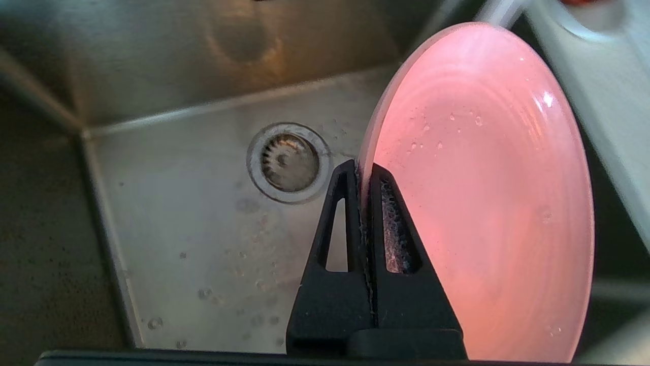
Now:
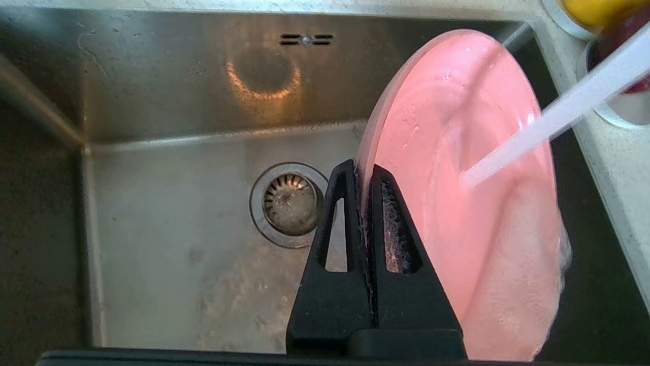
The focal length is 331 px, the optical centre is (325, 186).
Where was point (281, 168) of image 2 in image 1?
[273, 130]
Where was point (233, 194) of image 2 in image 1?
[231, 160]
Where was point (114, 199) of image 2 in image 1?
[120, 176]
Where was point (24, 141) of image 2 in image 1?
[28, 126]
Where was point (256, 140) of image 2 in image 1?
[245, 105]
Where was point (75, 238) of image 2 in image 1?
[91, 215]
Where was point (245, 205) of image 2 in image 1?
[242, 168]
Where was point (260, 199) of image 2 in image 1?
[256, 161]
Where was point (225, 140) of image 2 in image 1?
[215, 109]
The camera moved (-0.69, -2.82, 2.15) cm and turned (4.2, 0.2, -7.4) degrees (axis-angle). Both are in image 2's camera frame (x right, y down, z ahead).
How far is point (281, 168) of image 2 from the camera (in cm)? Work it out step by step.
Match in image 1: (273, 130)
Lens distortion: small
Corrected for the turn = (273, 130) rotated by (-4.2, -0.2, 7.4) degrees = (278, 148)
Disparity in y = 148 - 168 = -20 px
Pixels from centre = 148 - 186 = -38 px
Depth = (focal length * move down - pixels from centre * move ahead) / disparity = (331 * (-2.82) - (-38) * 2.15) / (-20) = (-933.42 - (-81.7)) / (-20) = -851.72 / (-20) = 42.6 cm
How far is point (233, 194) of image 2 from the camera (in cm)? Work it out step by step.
Match in image 1: (231, 160)
Lens distortion: small
Corrected for the turn = (231, 160) rotated by (-4.2, -0.2, 7.4) degrees = (233, 172)
Disparity in y = 172 - 194 = -22 px
Pixels from centre = 172 - 186 = -14 px
Depth = (focal length * move down - pixels from centre * move ahead) / disparity = (331 * (-2.82) - (-14) * 2.15) / (-22) = (-933.42 - (-30.1)) / (-22) = -903.32 / (-22) = 41.1 cm
